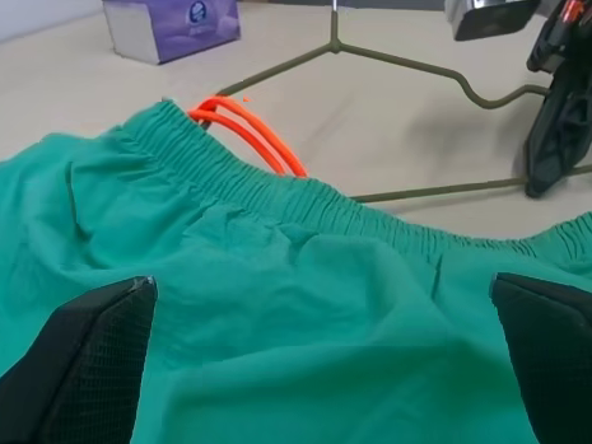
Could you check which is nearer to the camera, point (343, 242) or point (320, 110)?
Point (343, 242) sits closer.
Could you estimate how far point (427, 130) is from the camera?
Its depth is about 12.8in.
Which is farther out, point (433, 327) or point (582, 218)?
Looks like point (582, 218).
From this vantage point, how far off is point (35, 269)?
Point (35, 269) sits about 7.4in away.
